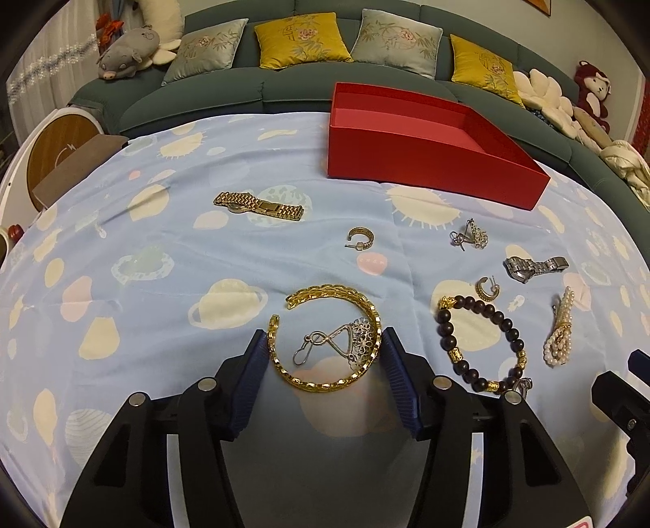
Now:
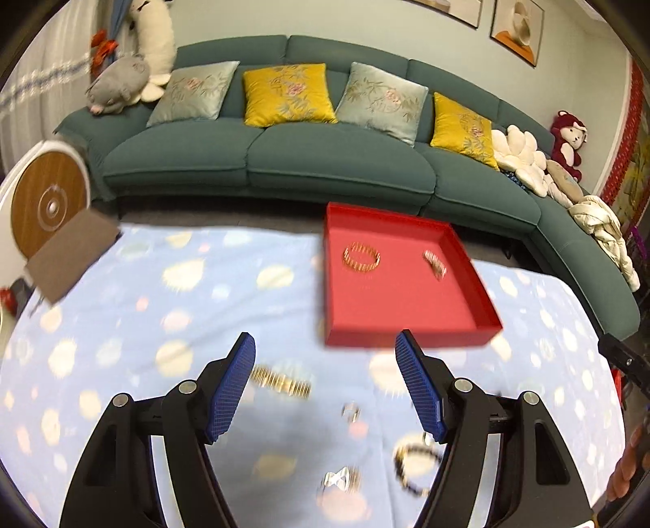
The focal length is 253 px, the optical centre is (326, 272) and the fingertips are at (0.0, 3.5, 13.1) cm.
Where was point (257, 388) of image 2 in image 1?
[236, 213]
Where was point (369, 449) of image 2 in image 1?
[393, 293]
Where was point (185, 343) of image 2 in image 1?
[164, 186]
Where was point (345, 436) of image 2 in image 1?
[354, 268]
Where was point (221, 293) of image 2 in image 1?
[217, 150]
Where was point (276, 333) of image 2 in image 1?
[269, 166]
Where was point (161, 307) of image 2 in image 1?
[152, 172]
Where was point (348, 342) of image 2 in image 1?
[355, 172]
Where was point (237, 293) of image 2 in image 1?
[233, 148]
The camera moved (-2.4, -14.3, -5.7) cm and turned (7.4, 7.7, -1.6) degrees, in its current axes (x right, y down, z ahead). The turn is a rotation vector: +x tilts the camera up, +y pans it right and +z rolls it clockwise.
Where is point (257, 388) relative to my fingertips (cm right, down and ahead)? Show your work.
In image 1: (236, 213)
Lens distortion: too large to triangulate
Estimated depth ≈ 23.2 cm
Right of the camera ≈ -7.0 cm
Down from the camera ≈ 11.8 cm
From the fingertips = (right, down, depth) − fingertips = (-7.0, 11.8, 23.2) − (0.0, 3.5, 13.1) = (-7.0, 8.3, 10.1) cm
Would closing now pinch that exact spot? no
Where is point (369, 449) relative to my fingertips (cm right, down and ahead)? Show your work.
In image 1: (393, 293)
Lens distortion: too large to triangulate
Estimated depth ≈ 20.1 cm
Right of the camera ≈ 4.3 cm
Down from the camera ≈ 17.4 cm
From the fingertips = (right, down, depth) − fingertips = (4.3, 17.4, 20.1) − (0.0, 3.5, 13.1) = (4.3, 13.9, 7.0) cm
Would closing now pinch that exact spot? no
